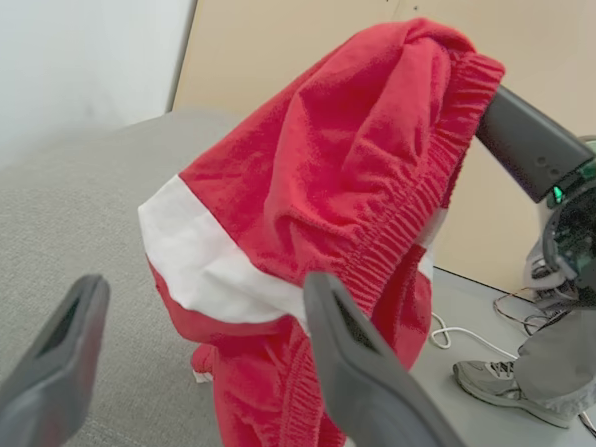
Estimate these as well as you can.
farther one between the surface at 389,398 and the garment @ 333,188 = the garment @ 333,188
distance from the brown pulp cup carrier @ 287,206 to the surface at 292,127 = no brown pulp cup carrier in view
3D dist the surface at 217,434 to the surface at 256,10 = 134.2 cm
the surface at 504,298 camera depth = 168.5 cm
